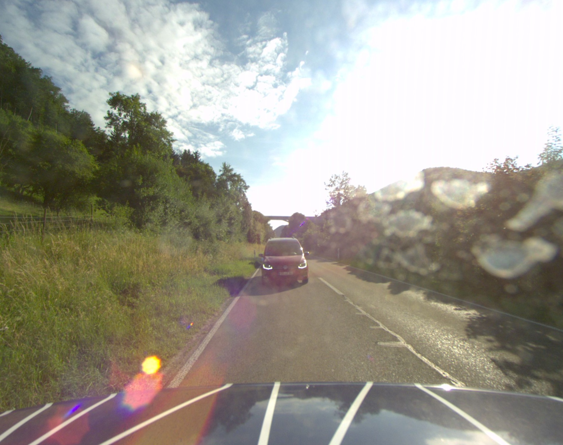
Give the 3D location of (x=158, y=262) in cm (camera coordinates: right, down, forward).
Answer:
(-452, 148, 981)

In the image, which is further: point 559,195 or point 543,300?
point 543,300

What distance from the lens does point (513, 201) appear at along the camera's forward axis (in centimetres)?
764

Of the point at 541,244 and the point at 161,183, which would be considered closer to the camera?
the point at 541,244

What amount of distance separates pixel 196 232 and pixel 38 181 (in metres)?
24.2

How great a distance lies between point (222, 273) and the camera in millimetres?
12956

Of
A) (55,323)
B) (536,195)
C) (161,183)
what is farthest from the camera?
(161,183)

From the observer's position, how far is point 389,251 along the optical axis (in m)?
20.5

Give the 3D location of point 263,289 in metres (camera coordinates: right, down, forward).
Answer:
(-0.70, 2.47, 9.78)

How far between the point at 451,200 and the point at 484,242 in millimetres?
6390

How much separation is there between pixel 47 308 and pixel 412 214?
17891mm

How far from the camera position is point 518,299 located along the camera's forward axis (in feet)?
33.0

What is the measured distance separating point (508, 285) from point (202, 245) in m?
15.3

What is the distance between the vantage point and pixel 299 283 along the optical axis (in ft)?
35.6

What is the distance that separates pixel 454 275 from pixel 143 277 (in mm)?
14153

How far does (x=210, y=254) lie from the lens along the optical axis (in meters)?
14.6

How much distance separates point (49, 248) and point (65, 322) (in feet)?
9.89

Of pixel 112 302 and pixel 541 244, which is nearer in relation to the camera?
pixel 112 302

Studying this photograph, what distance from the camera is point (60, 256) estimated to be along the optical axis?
682 centimetres

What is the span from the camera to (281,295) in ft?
28.4

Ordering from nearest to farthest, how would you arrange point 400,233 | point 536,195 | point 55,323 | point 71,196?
point 55,323
point 536,195
point 400,233
point 71,196

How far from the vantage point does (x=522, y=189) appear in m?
8.30

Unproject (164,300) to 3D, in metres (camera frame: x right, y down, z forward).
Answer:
(-3.15, 2.10, 7.11)
